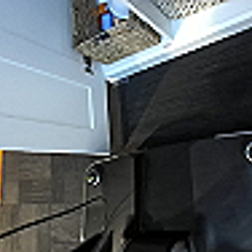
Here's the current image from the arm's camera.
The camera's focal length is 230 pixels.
Find which of the spot at pixel (36, 194) and the woven basket at (106, 33) lies farther from the camera.
The spot at pixel (36, 194).
What's the distance from my viewpoint to the spot at pixel (162, 76)?
1.034 metres.
For the spot at pixel (127, 210) and the spot at pixel (106, 44), which is farther from the camera?
The spot at pixel (106, 44).
